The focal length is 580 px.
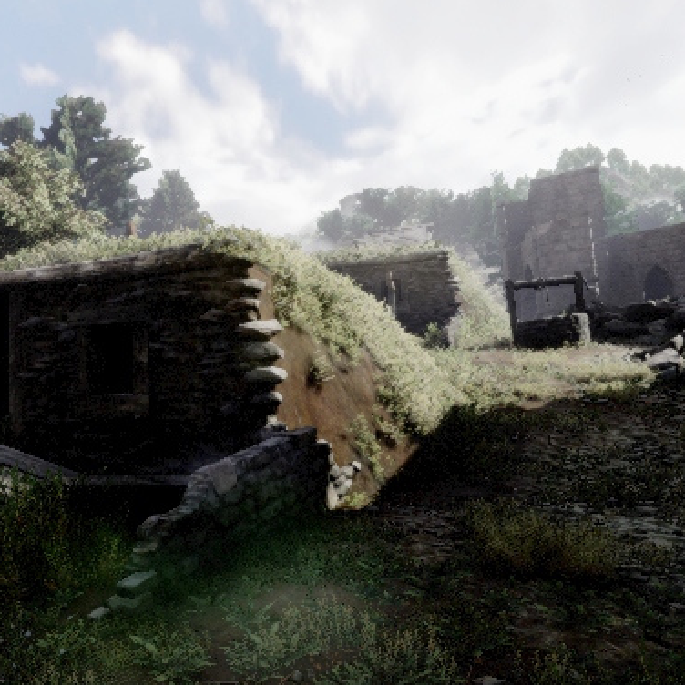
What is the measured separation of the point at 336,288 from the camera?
8.21m

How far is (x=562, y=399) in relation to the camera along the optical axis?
37.8 ft

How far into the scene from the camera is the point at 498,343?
17.8m

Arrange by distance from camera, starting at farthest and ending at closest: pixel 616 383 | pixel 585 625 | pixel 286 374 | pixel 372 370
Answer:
pixel 616 383
pixel 372 370
pixel 286 374
pixel 585 625

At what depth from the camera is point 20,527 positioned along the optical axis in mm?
3819

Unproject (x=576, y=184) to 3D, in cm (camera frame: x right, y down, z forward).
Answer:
(1490, -1006, 4178)

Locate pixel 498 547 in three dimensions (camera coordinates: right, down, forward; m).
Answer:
(1.10, 1.49, 4.27)

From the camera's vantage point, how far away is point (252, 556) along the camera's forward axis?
4337mm

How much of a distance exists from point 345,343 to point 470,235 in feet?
185

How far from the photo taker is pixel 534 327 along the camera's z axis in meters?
17.3

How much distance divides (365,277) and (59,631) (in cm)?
1854

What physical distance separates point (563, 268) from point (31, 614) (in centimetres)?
3480

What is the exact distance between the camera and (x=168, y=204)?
2336 inches

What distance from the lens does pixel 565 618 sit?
3534mm

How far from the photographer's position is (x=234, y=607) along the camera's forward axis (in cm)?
344

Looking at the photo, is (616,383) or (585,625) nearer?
(585,625)

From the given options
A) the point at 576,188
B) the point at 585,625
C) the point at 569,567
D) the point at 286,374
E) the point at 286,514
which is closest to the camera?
the point at 585,625

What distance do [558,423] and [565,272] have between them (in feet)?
87.1

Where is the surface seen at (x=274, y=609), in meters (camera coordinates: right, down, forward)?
(-0.45, 1.72, 3.58)

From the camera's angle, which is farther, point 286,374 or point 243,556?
point 286,374

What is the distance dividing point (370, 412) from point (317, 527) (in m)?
2.48

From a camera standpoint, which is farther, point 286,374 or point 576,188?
point 576,188

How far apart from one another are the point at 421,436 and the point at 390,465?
2.99ft
